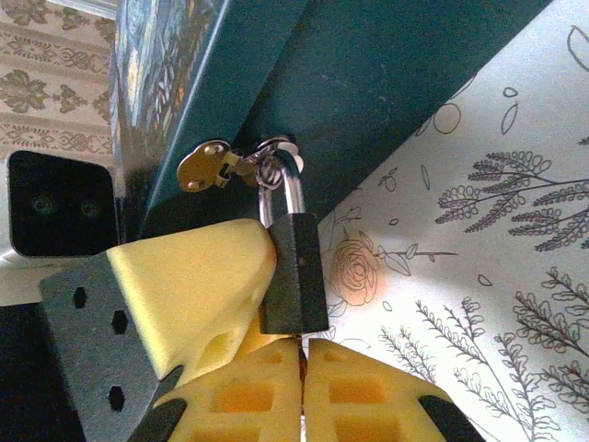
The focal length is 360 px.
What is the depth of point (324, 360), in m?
0.08
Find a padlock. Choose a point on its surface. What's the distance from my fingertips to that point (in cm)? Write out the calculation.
Where the fingertips would meet: at (301, 357), depth: about 9.3 cm
Padlock: at (293, 308), depth: about 8.6 cm
Forward = object depth - fingertip depth = 8.6 - 9.3 = -0.7 cm
Right of the fingertips: about -0.2 cm
Down from the fingertips: about -1.5 cm
Total distance = sqrt(forward^2 + right^2 + down^2) = sqrt((-0.7)^2 + (-0.2)^2 + (-1.5)^2) = 1.7 cm
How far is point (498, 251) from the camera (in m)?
0.10
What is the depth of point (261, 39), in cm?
6.7
